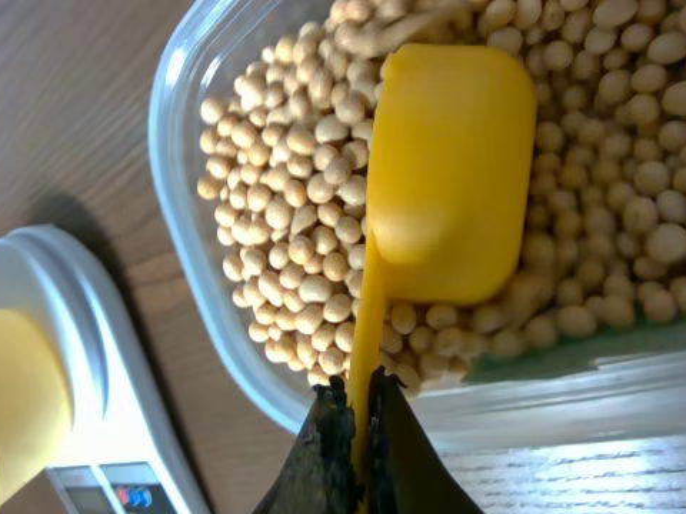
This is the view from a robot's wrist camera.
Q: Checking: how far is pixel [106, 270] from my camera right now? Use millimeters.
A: About 280 mm.
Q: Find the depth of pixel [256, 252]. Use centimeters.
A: About 13.1 cm.
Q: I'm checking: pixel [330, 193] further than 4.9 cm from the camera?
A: Yes.
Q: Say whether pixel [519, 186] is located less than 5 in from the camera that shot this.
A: Yes.
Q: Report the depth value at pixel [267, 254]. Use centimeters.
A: About 13.1 cm.
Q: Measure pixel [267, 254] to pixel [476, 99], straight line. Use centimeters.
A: About 6.9 cm.
